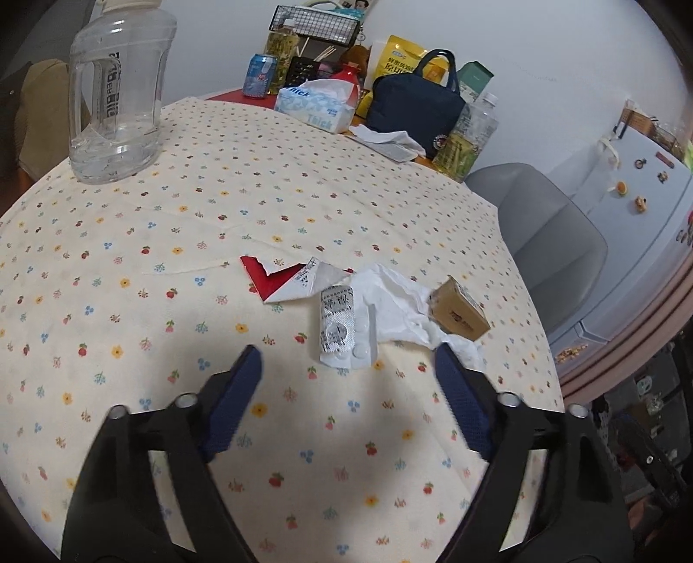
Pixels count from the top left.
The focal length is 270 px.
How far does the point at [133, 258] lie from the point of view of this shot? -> Estimated at 0.144 m.
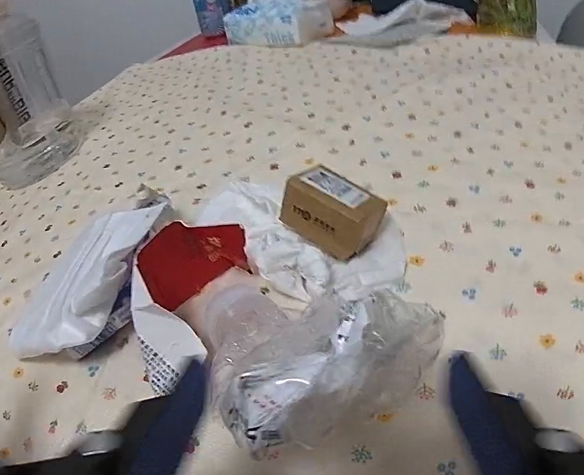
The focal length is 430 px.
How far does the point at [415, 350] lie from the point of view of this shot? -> Estimated at 0.123 m.
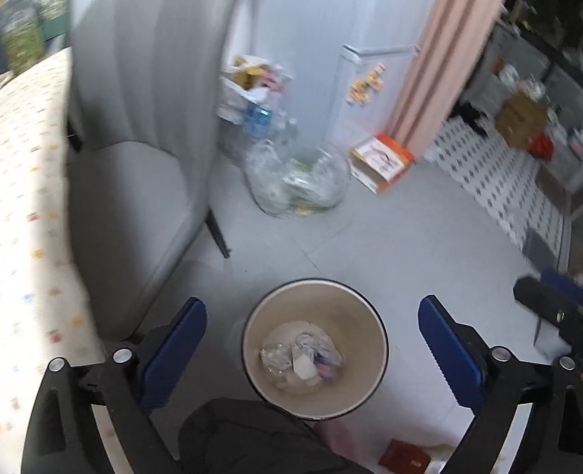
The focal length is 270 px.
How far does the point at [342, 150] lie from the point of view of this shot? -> Estimated at 1.076 m.
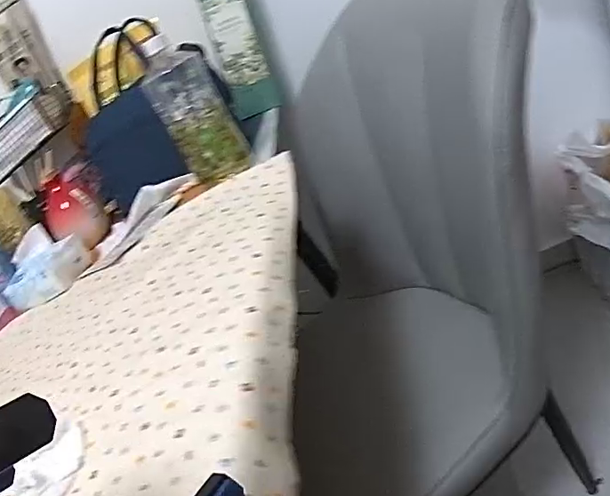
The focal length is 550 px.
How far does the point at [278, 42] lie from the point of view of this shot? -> Estimated at 1.085 m.
